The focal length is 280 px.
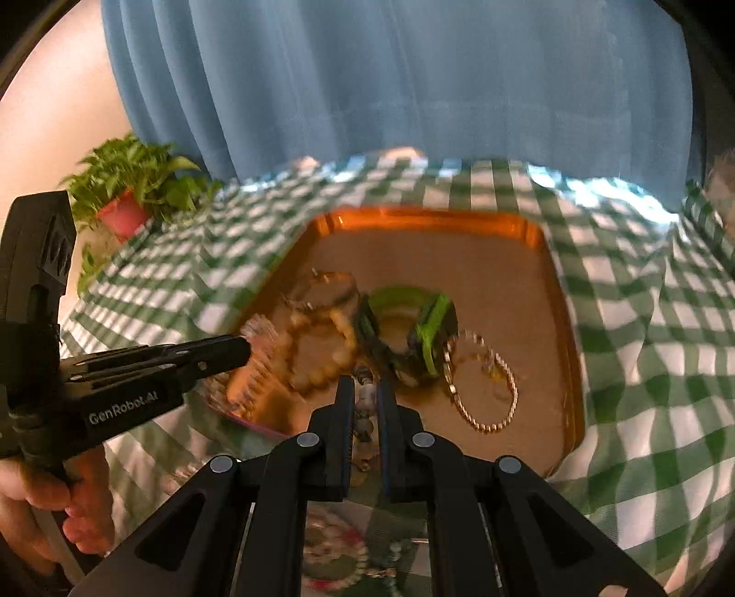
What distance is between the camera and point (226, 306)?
0.798 feet

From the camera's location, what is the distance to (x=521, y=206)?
0.280m

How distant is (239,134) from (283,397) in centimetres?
53.1

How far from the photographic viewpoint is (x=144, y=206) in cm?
47.4

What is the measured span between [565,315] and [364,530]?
178 millimetres

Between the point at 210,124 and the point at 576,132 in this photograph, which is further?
the point at 210,124

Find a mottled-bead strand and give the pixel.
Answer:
(366, 400)

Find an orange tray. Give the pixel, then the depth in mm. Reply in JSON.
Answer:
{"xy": [437, 218], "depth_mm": 281}

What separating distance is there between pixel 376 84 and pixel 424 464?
50.9cm

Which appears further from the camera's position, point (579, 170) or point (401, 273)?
point (579, 170)

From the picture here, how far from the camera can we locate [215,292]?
268mm

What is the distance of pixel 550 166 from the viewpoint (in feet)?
0.990

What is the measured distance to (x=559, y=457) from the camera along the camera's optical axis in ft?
0.352

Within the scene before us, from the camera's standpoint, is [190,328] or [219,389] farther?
[190,328]

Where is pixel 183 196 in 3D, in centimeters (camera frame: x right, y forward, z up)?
(-41.9, 51.1, 26.5)

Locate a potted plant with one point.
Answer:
[133, 193]

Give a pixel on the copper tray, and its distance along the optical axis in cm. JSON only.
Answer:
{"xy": [538, 239], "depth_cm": 22.8}

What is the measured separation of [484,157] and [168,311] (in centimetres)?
47.2

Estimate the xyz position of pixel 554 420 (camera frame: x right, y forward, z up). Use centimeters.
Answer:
(10.5, 12.4, -6.1)

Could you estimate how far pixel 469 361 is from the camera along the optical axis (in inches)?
6.53

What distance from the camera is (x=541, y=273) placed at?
207 mm
